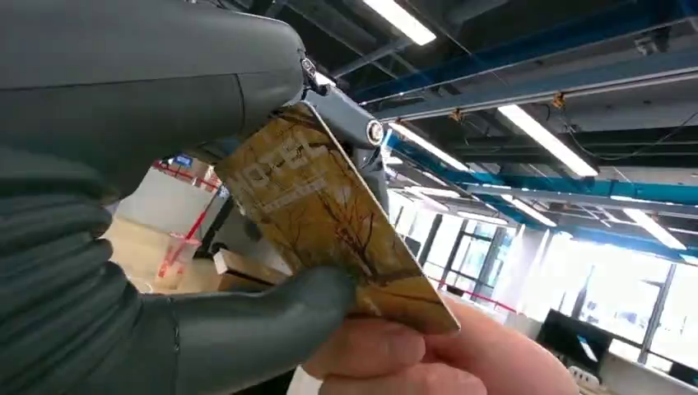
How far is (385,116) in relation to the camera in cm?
410.0

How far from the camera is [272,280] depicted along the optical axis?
2.852ft

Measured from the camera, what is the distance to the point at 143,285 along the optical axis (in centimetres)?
86.0
